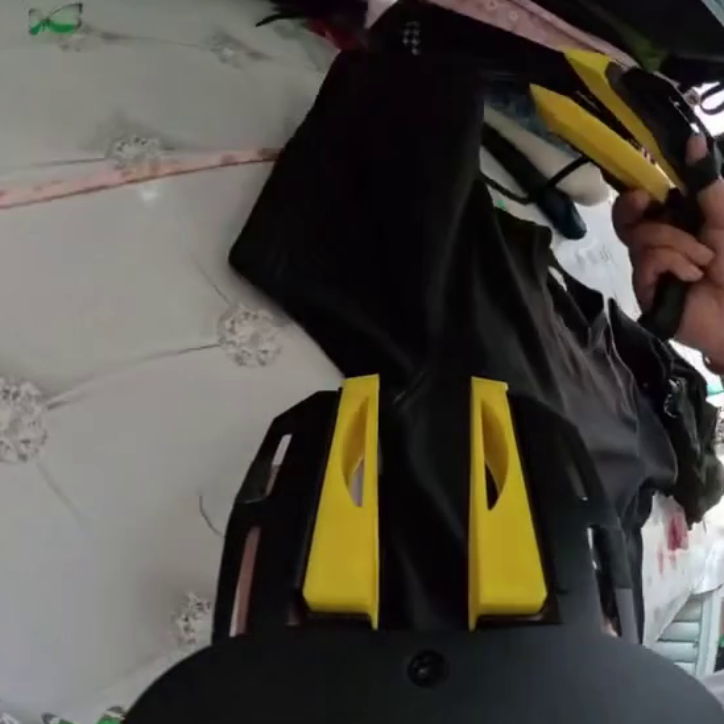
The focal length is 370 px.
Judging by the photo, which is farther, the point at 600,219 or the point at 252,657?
the point at 600,219

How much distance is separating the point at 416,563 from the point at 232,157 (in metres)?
0.296

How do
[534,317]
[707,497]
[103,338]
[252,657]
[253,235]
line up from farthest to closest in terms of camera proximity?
1. [707,497]
2. [534,317]
3. [253,235]
4. [103,338]
5. [252,657]

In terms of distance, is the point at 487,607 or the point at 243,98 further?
the point at 243,98

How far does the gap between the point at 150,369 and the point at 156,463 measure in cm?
4.6

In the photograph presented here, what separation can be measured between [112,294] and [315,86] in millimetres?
283

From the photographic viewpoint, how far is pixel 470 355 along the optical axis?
29.9 cm

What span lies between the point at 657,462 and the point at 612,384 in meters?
0.214

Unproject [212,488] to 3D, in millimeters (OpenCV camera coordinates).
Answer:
(-77, 62, 175)

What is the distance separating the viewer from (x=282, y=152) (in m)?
0.247

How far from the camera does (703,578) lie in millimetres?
1152

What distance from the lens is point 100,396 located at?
0.511 feet

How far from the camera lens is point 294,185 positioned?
0.772 ft

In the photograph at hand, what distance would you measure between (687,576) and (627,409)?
0.969 m

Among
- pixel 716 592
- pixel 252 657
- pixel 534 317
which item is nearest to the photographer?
pixel 252 657

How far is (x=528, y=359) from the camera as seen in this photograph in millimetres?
364

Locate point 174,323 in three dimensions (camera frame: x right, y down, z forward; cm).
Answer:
(-10.0, -2.1, 18.7)

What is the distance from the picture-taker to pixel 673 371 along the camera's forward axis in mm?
727

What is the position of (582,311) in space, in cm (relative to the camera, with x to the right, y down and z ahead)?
(35.4, -8.7, 52.8)

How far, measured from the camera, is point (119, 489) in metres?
0.148

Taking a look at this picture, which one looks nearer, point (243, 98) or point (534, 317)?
point (243, 98)

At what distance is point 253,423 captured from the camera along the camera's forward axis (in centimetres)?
19.9

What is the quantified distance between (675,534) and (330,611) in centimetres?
123.1
